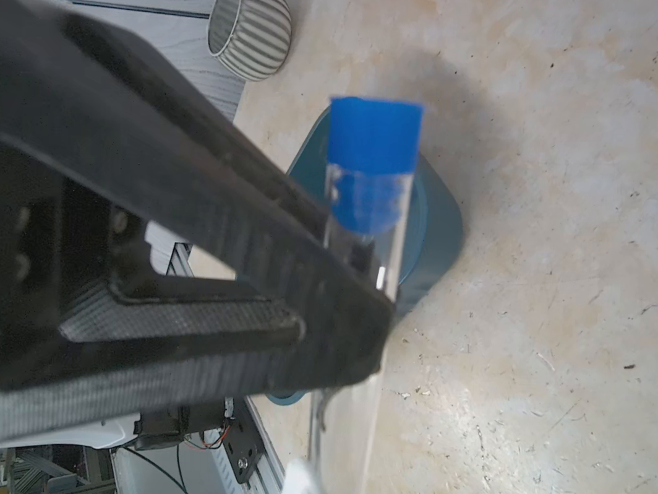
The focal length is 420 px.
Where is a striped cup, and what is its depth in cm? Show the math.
Pixel: (249, 28)
Edges: (210, 15), (289, 43)
Apparent size = sqrt((289 - 210)^2 + (43 - 15)^2) = 84 px
Actual size ≈ 9.9 cm
Distance = focal length * actual size / apparent size = 420 * 9.9 / 84 = 49.5 cm
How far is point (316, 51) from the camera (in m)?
0.463
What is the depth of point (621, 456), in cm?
23.2
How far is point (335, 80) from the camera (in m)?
0.437
